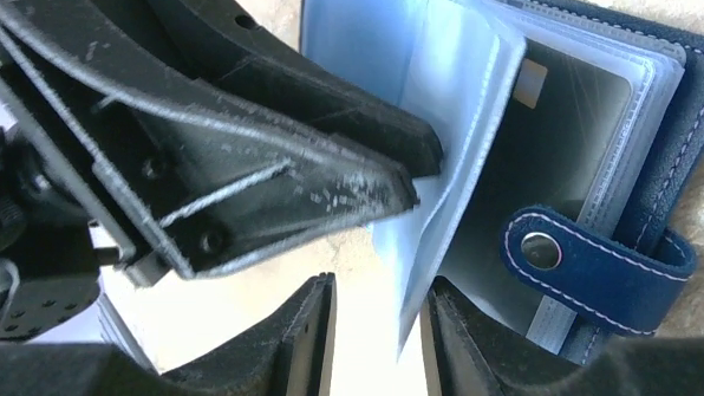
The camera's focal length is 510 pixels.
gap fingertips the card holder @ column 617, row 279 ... 6.4 cm
